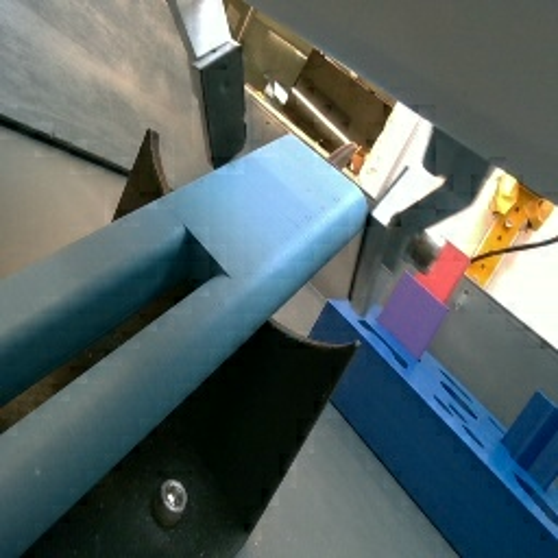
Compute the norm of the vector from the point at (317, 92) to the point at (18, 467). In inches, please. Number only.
115.4
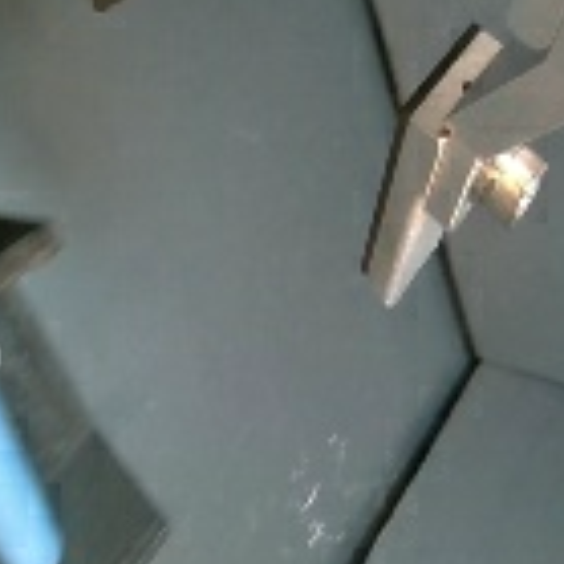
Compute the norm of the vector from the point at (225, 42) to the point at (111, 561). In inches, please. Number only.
6.5
